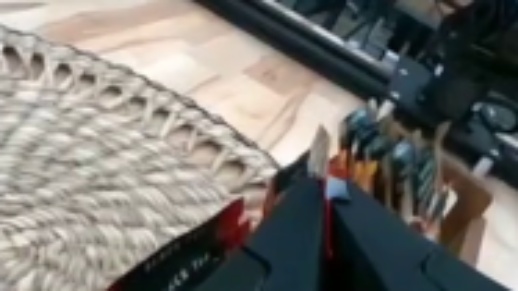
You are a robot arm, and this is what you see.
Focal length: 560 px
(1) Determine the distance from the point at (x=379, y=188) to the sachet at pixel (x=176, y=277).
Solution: 120 mm
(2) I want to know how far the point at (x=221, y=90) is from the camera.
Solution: 424 mm
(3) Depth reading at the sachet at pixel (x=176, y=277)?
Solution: 131 mm
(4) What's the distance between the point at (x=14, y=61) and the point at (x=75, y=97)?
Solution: 40 mm
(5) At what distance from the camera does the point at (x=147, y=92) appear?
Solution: 356 mm
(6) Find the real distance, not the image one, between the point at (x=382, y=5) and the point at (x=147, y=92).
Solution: 1523 mm
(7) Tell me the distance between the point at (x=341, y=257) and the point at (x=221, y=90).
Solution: 346 mm
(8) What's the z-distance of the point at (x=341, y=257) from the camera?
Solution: 86 mm
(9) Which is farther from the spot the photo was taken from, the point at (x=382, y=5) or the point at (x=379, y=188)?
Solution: The point at (x=382, y=5)
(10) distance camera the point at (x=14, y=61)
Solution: 311 mm
